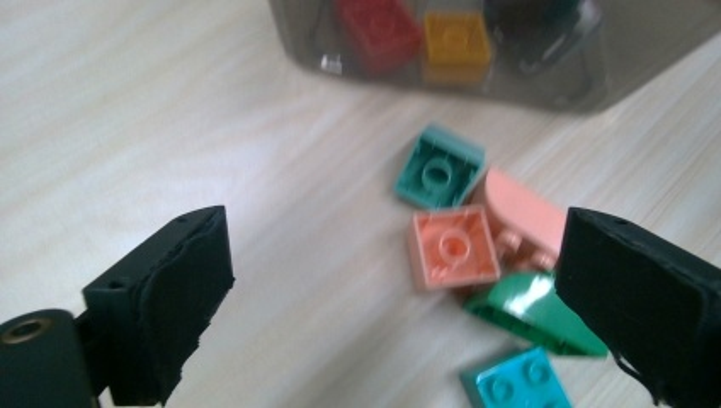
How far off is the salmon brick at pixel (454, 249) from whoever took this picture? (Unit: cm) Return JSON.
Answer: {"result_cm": 16.0}
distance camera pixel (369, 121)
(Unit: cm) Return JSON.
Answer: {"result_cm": 20.3}
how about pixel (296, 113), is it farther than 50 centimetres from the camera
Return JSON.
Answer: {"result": false}
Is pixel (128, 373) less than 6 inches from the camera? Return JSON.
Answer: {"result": true}
